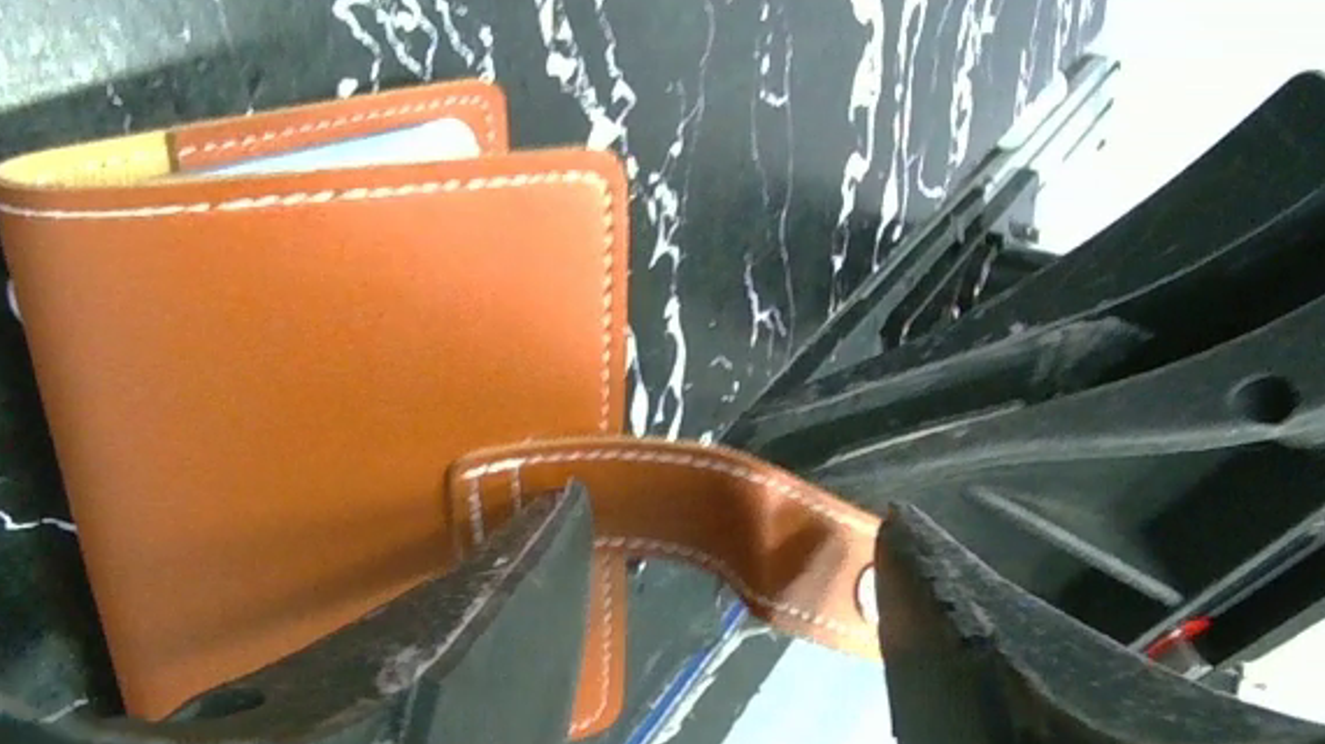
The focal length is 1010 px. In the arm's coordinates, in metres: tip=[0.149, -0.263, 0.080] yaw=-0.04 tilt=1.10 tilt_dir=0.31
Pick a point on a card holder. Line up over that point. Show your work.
Card holder: at (324, 280)
Where the gripper would land: (723, 503)
Error right in the picture ≈ -0.030 m
Error up in the picture ≈ 0.040 m
Picture right, in the arm's axes = (cos(yaw), sin(yaw)) = (cos(-0.04), sin(-0.04)) = (0.999, -0.040)
Picture up, in the arm's axes = (-sin(yaw), cos(yaw)) = (0.040, 0.999)
Move = error right * picture right + error up * picture up = -0.030 * (0.999, -0.040) + 0.040 * (0.040, 0.999) = (-0.028, 0.041) m
Target = tip + move = (0.149, -0.263) + (-0.028, 0.041) = (0.121, -0.222) m
Distance to move = sqrt((-0.028)^2 + 0.041^2) = 0.050 m
Lined up before moving (within 0.02 m)? 0.050 >= 0.02, so no
